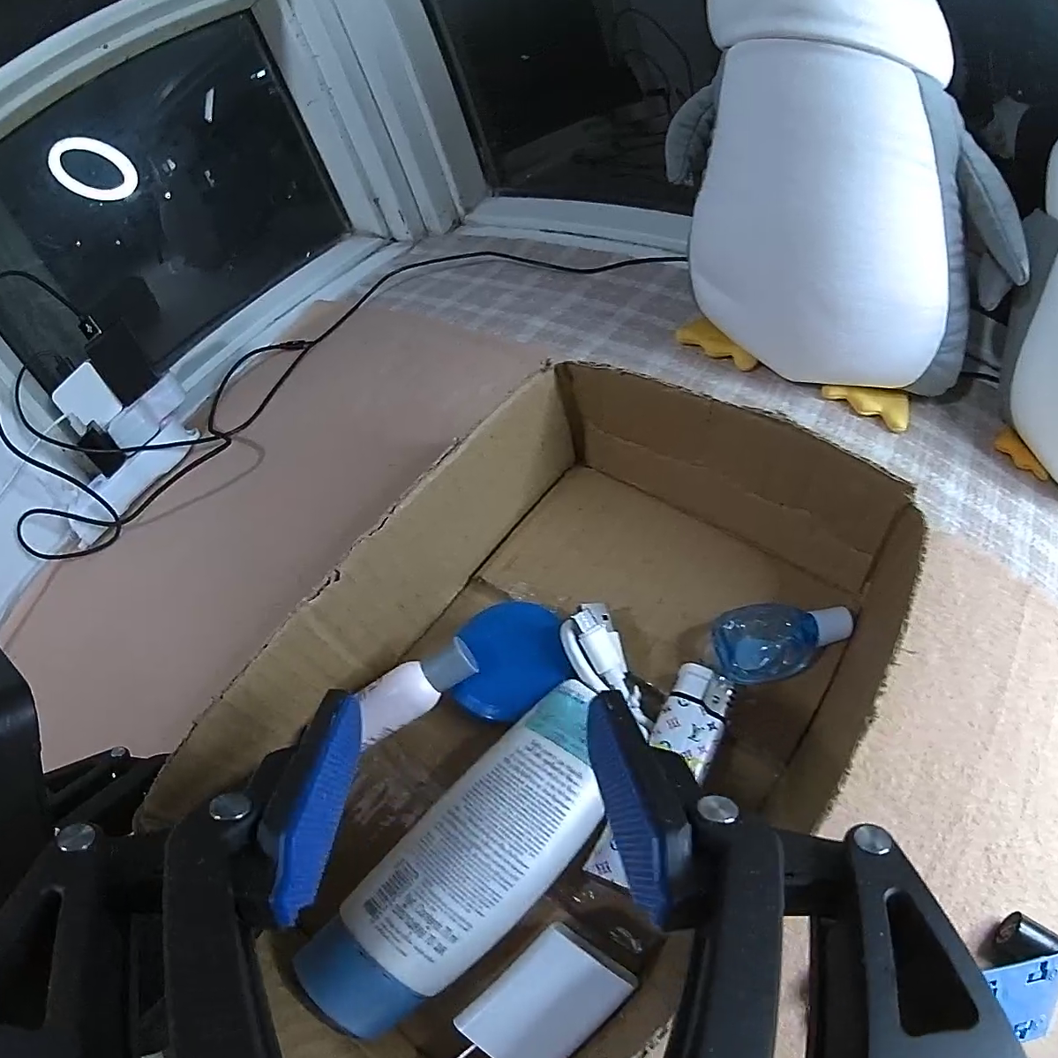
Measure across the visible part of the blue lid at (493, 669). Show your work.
Physical size ≈ 5.1 cm
Edges: (454, 699), (560, 619)
Size in pixels = √((560 - 454)² + (699 - 619)²) = 133 px
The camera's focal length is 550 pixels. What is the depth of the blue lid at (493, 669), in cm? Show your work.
Distance from the camera = focal length · physical size / size in pixels = 550 · 5.1 / 133 = 21.1 cm
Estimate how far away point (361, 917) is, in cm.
14.6
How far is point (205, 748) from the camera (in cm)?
17.5
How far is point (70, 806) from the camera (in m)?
0.15
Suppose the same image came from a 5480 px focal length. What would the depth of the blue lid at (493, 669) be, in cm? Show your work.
Distance from the camera = focal length · physical size / size in pixels = 5480 · 5.1 / 133 = 210.1 cm
